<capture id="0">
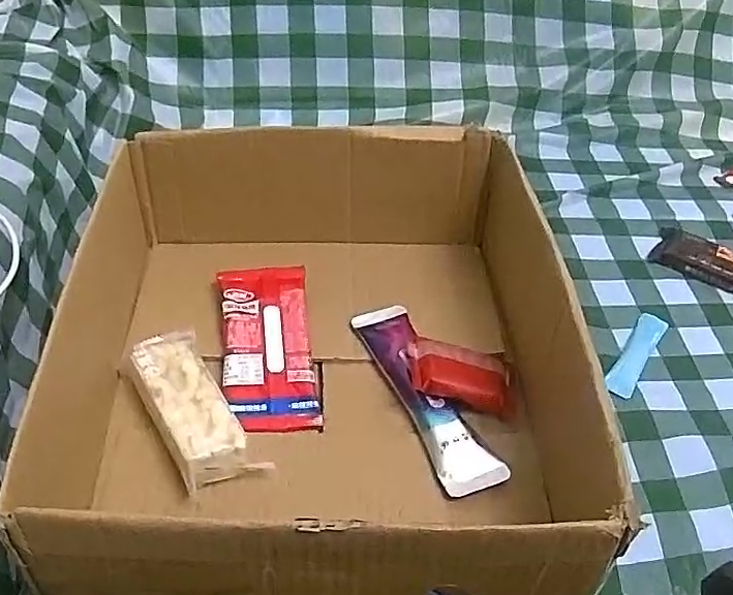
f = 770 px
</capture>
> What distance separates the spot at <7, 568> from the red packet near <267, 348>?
0.212 m.
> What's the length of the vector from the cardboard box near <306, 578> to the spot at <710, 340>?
0.407 m.
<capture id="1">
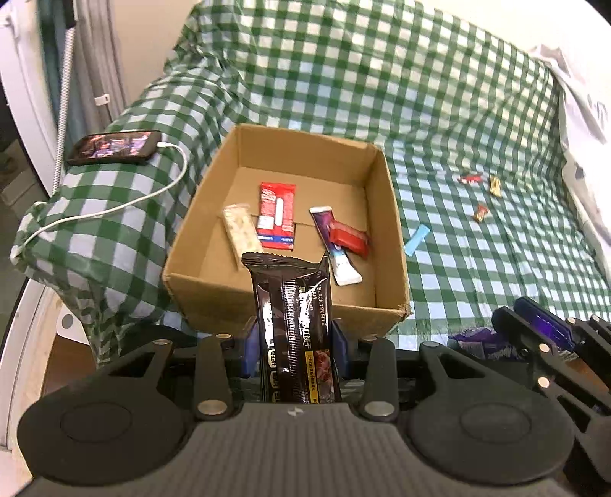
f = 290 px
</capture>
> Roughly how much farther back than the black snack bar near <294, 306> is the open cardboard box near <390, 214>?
0.260 m.
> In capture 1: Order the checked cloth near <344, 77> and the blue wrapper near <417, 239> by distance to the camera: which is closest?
The blue wrapper.
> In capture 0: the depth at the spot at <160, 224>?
0.579 m.
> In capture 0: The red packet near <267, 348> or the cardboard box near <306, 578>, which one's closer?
The cardboard box.
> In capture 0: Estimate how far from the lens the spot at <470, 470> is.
0.426 m.
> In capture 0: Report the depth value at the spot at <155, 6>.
0.736 m.
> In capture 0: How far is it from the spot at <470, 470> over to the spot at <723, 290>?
0.333 m.
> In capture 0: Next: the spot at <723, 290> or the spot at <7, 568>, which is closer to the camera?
The spot at <7, 568>.
